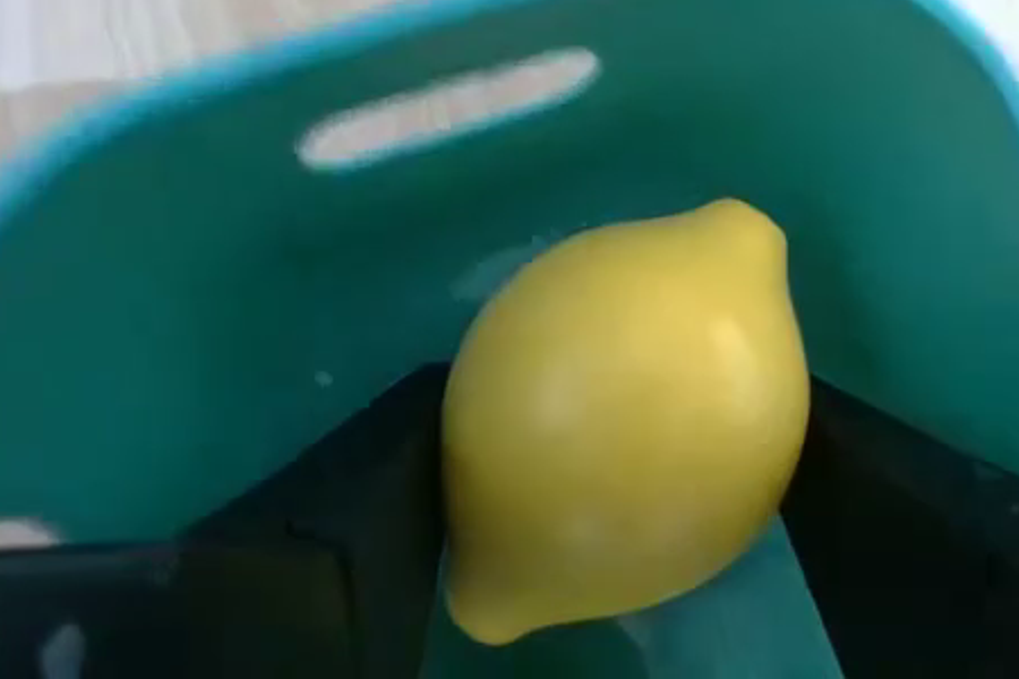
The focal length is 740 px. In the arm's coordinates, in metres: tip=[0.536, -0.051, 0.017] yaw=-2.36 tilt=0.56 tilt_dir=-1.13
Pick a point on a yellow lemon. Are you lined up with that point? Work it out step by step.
Yellow lemon: at (628, 392)
Where the gripper would land: (624, 407)
Gap right in the picture ≈ -0.010 m
Gap up in the picture ≈ 0.001 m
Picture right, in the arm's axes = (cos(yaw), sin(yaw)) = (cos(-2.36), sin(-2.36)) = (-0.710, -0.704)
Picture up, in the arm's axes = (-sin(yaw), cos(yaw)) = (0.704, -0.710)
Move = gap right × picture right + gap up × picture up = -0.010 × (-0.710, -0.704) + 0.001 × (0.704, -0.710) = (0.008, 0.006) m
Goal = tip + move = (0.536, -0.051) + (0.008, 0.006) = (0.544, -0.045) m
Length of the move = √(0.008² + 0.006²) = 0.010 m
Lined up (within 0.02 m)? 0.010 < 0.02, so yes
